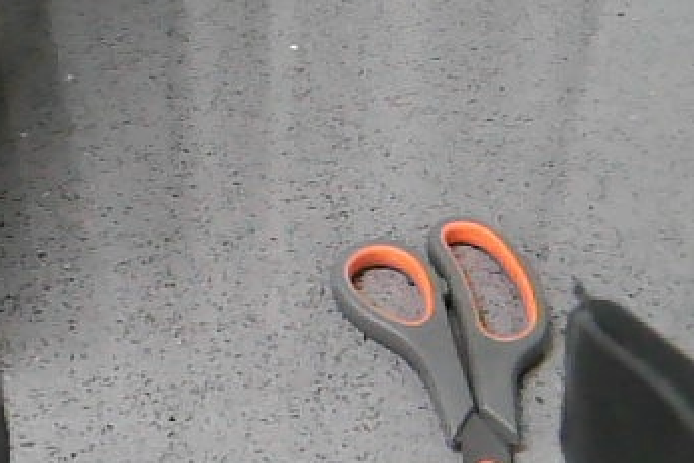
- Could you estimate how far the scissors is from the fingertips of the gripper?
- 240 mm
